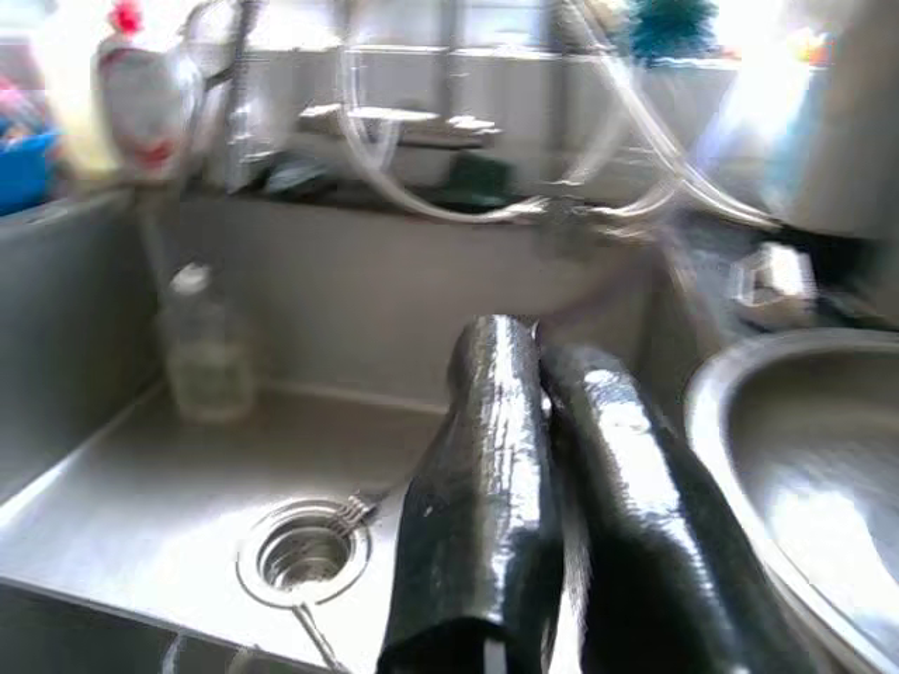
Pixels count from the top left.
If the robot picked up the bottle, which way would it have to carry it in the image to reach the drain, down or up?
down
Is the bottle too wide to fit between gripper fingers opened all the way to 1.5 in?
yes
With an aperture of 5 in, is the gripper too narrow for the drain?
no
